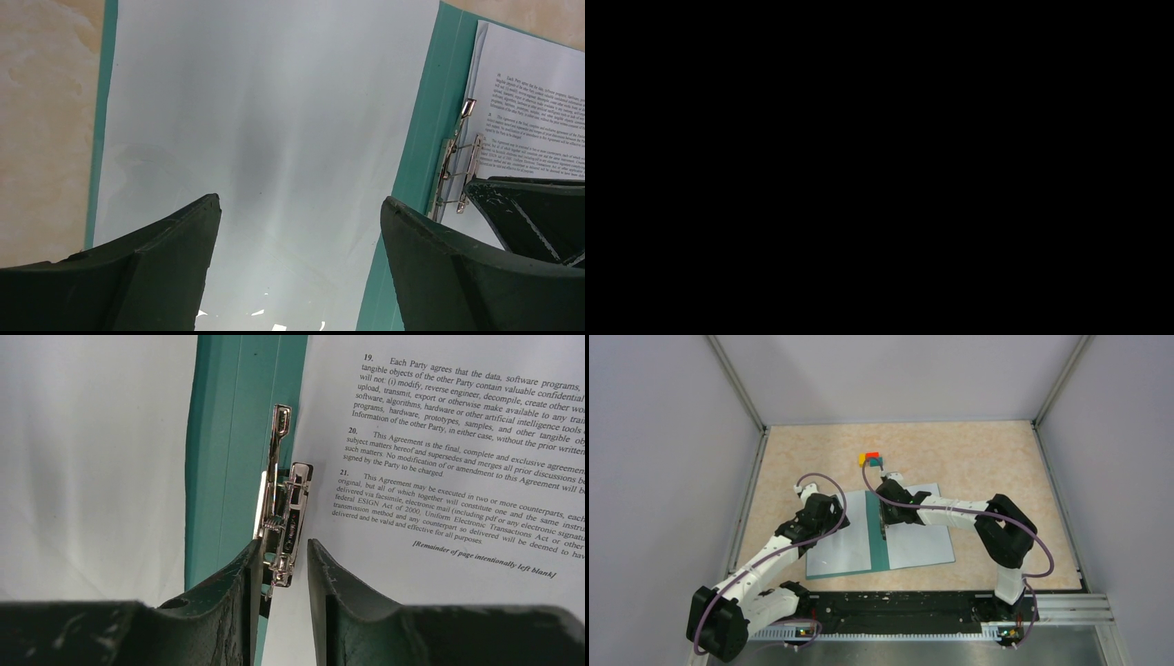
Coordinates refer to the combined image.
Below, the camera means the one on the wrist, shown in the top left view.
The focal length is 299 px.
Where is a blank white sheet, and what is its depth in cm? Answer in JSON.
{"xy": [277, 103], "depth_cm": 21.3}
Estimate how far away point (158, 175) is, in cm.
19.9
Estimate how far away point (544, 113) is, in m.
0.288
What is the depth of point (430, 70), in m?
0.244
